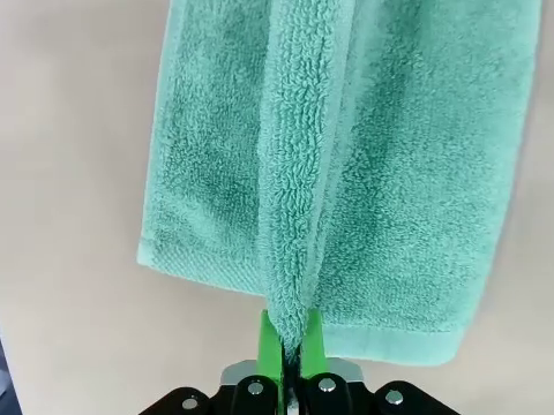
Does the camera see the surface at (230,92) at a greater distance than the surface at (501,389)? no
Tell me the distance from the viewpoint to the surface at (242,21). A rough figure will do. Maybe 17 centimeters.
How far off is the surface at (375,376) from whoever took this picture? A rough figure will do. Maybe 21 centimeters.
